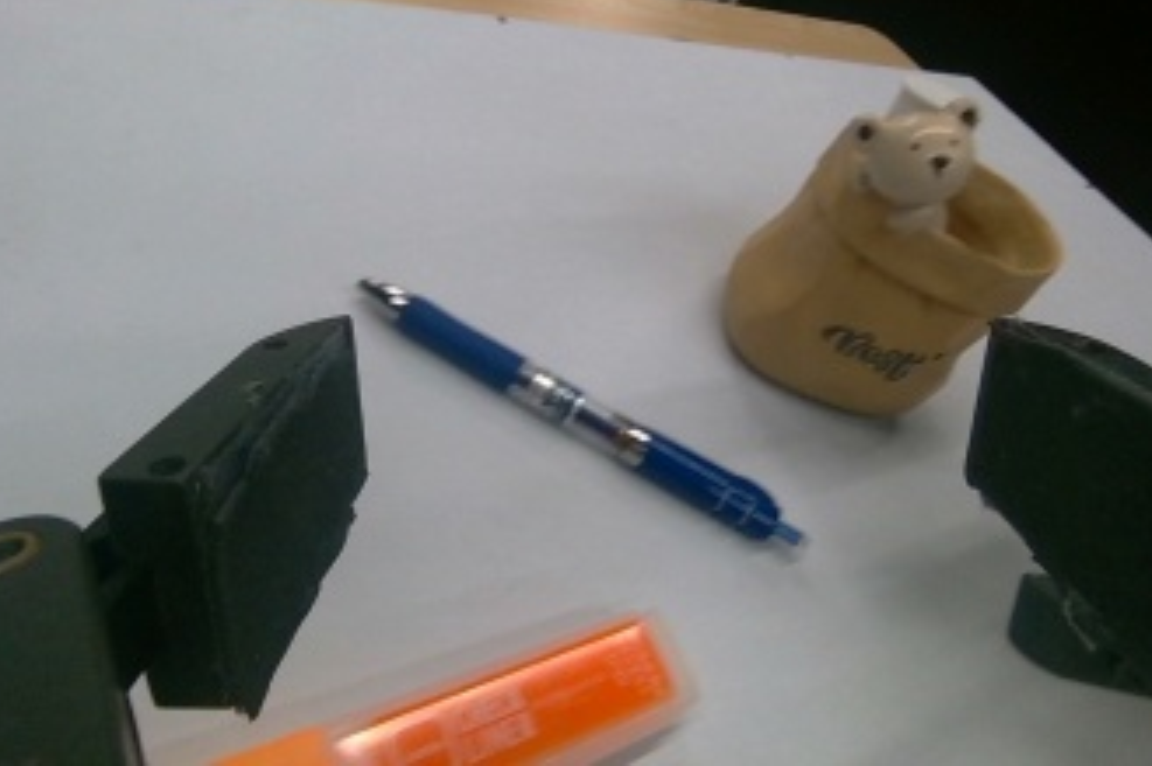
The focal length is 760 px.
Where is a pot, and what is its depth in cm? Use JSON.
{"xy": [877, 302], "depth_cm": 23.2}
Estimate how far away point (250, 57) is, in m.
0.288
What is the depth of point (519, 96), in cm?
33.7
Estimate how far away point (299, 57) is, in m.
0.299
